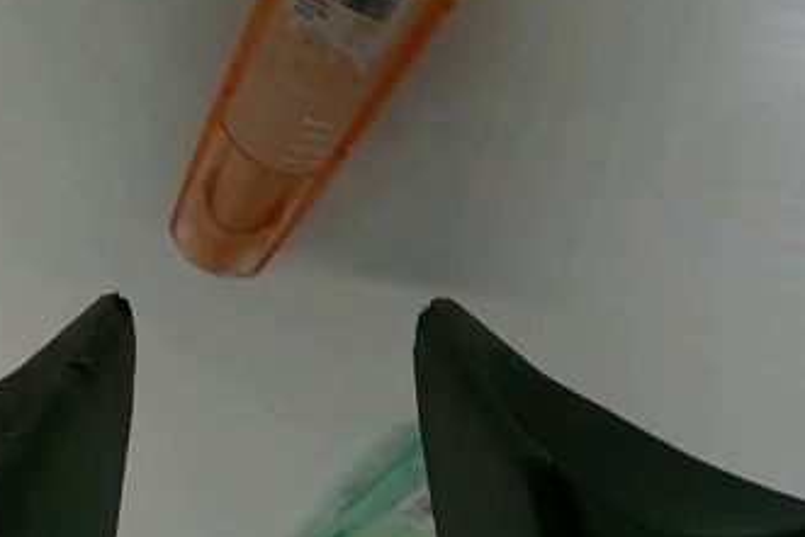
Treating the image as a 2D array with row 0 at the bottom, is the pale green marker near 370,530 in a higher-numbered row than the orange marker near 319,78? no
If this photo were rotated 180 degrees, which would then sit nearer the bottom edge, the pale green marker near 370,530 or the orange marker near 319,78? the orange marker
